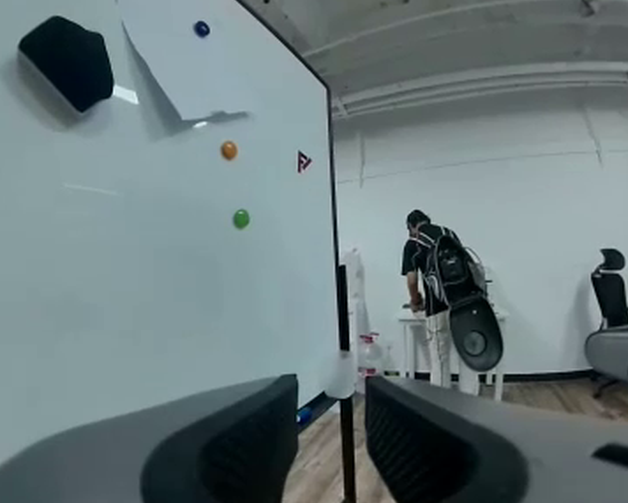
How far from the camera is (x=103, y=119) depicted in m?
0.26

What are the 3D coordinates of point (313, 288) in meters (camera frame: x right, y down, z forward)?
(-0.003, 0.088, 0.629)

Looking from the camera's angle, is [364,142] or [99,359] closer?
[99,359]

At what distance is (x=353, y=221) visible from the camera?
2.92 meters

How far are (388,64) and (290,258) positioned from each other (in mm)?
3059

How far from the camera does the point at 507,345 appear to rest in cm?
207.4

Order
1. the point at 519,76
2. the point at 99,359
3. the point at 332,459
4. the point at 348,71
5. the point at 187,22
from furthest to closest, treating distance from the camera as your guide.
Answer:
1. the point at 348,71
2. the point at 519,76
3. the point at 332,459
4. the point at 187,22
5. the point at 99,359

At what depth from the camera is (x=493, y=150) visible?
2.25 meters

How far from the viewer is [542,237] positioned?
1.98 meters

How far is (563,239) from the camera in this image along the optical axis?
6.178ft

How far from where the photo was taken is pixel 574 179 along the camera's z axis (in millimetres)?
1844

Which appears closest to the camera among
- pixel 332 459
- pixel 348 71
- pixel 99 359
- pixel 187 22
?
pixel 99 359

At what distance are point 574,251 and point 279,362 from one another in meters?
2.81

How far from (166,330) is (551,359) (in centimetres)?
299.4

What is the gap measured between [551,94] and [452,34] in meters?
1.24

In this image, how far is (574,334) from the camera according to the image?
1.77 metres

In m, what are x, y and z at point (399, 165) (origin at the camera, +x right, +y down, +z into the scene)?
(0.923, -0.945, 2.722)

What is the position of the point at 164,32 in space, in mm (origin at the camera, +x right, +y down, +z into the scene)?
(-236, -332, 314)

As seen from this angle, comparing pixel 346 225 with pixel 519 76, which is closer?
pixel 519 76

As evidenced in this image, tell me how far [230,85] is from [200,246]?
300 mm

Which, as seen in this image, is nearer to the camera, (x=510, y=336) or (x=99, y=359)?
(x=99, y=359)

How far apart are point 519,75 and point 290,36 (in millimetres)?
2417

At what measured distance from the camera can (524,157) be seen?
6.865 ft
